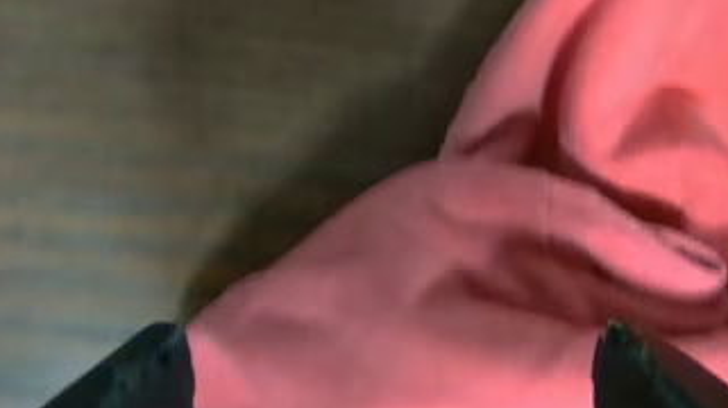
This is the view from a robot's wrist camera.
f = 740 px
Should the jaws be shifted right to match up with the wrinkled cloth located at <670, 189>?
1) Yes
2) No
1
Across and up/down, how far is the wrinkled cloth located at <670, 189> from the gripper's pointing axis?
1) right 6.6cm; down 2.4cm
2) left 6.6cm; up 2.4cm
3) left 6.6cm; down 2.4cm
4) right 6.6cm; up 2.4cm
1
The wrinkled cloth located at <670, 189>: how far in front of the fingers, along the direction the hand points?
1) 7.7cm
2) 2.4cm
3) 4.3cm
1
